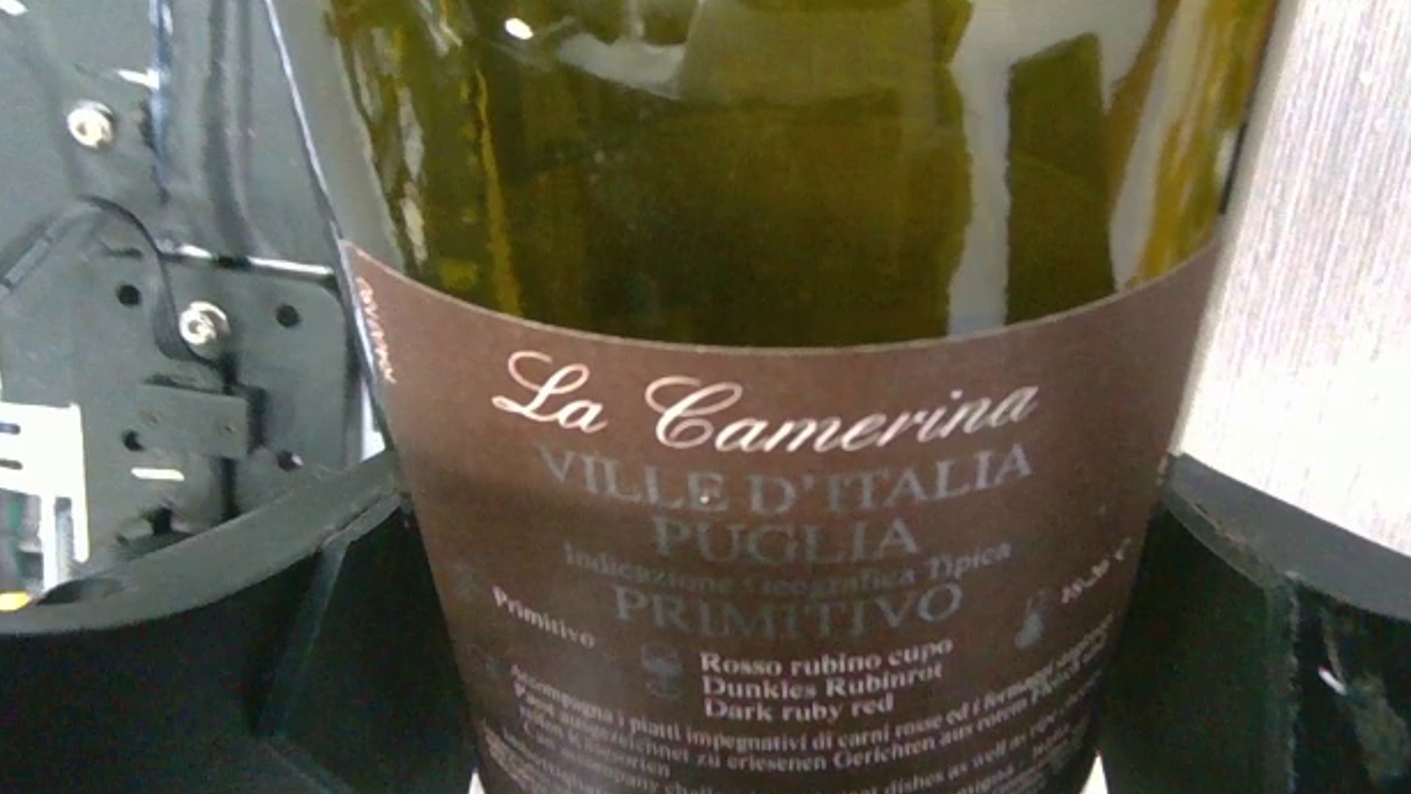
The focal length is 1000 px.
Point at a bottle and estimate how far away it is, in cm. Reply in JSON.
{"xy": [772, 5], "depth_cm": 5.0}
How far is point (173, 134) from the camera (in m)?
0.24
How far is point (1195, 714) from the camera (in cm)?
9.0
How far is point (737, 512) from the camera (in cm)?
5.9
